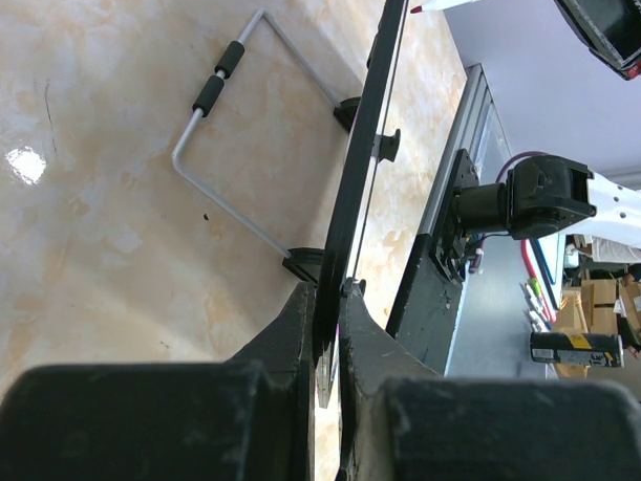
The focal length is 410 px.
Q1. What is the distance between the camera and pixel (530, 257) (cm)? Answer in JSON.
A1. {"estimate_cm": 84.1}

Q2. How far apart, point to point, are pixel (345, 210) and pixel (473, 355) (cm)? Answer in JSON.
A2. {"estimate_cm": 52.4}

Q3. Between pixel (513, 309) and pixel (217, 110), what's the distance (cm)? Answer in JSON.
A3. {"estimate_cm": 67.2}

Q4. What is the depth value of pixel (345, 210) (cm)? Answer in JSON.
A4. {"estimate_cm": 12.0}

